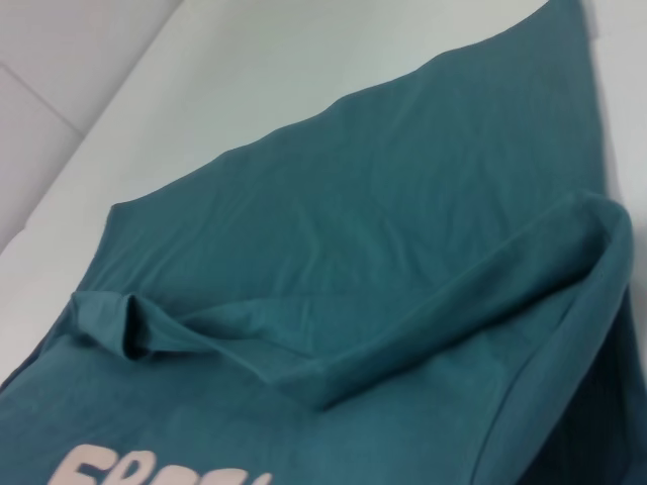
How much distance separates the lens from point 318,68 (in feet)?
2.073

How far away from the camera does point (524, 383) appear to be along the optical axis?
0.871ft

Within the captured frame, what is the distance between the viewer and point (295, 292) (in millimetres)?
407

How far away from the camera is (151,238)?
0.600 metres

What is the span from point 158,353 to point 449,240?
233 mm

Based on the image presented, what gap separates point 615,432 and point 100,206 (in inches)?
26.72

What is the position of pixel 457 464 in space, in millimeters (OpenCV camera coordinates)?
(53, 91, 257)

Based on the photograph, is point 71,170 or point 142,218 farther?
point 71,170

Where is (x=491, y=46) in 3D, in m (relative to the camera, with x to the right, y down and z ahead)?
(0.121, -0.148, 0.459)

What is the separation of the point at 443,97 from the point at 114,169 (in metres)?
0.537

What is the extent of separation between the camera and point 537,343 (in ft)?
0.922

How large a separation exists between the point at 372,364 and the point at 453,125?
0.191 m

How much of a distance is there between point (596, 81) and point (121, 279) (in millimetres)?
428

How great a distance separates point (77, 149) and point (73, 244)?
0.364 m

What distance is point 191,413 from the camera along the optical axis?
1.282 ft

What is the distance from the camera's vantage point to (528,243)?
30.6 centimetres

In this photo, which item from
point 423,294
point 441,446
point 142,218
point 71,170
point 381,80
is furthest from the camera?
point 71,170

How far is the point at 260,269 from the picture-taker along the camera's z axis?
0.454 metres

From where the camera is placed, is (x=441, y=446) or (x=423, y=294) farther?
(x=423, y=294)

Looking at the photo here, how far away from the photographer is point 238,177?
0.584 meters

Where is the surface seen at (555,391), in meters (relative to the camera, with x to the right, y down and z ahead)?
(0.094, 0.061, 0.256)

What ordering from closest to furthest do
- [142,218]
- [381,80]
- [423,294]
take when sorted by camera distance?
[423,294]
[381,80]
[142,218]
